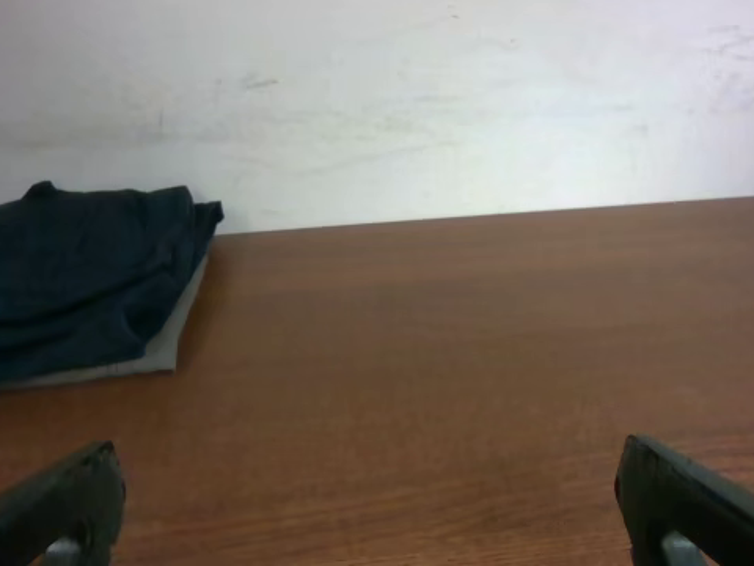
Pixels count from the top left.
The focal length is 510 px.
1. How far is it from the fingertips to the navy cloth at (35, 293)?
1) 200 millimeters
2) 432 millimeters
2
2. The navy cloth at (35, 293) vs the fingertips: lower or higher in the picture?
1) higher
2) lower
1
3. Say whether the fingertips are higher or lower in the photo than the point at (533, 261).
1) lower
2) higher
1
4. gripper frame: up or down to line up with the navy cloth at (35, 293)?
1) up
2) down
2
